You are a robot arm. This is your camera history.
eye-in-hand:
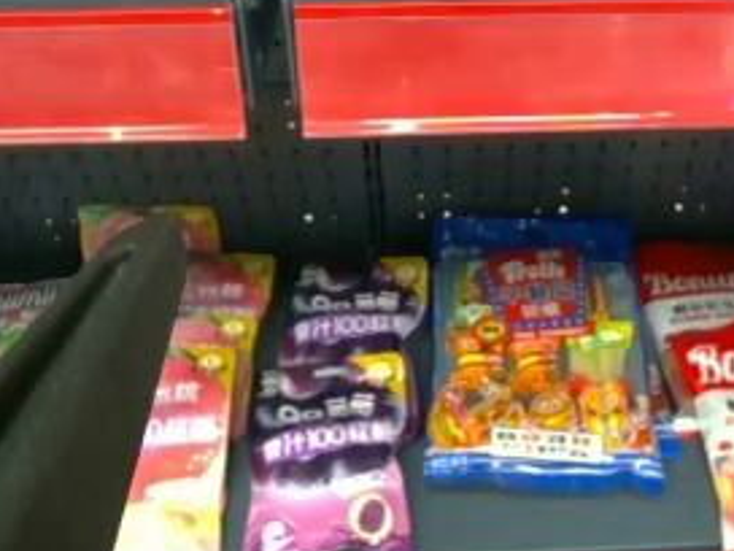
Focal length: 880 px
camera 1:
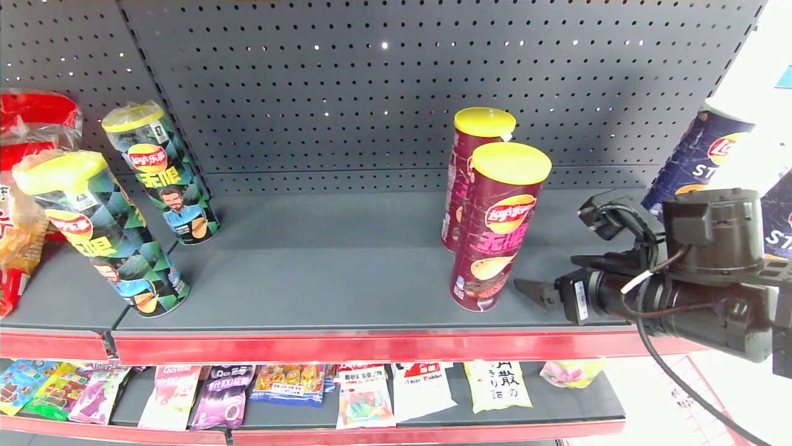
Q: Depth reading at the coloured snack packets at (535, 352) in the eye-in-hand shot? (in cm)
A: about 62.4 cm
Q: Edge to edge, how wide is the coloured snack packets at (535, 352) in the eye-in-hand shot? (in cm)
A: about 15.4 cm
